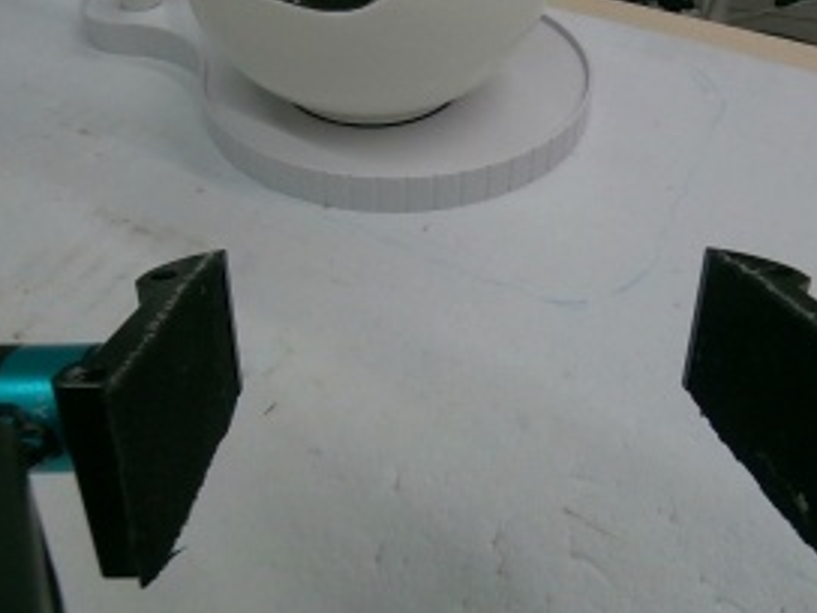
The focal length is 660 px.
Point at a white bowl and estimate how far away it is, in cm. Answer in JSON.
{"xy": [367, 37], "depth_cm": 19.6}
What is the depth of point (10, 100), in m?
0.288
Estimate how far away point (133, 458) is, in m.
0.076
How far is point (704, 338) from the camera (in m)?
0.116
